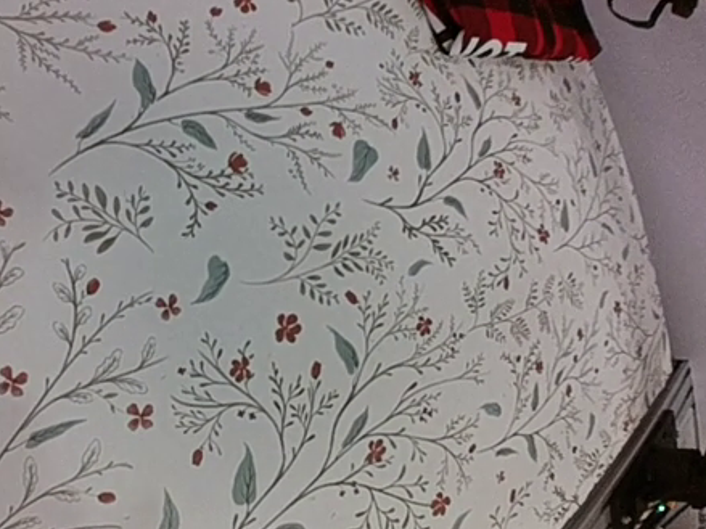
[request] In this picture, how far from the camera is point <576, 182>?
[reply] The depth is 53.1 centimeters.
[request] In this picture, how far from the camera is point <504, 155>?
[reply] The depth is 45.2 centimeters.
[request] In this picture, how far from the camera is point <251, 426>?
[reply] The depth is 27.0 centimeters.
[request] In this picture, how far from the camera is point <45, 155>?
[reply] The depth is 22.4 centimeters.
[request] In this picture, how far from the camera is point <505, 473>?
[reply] The depth is 39.4 centimeters.
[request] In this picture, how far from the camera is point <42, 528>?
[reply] The depth is 19.6 centimeters.
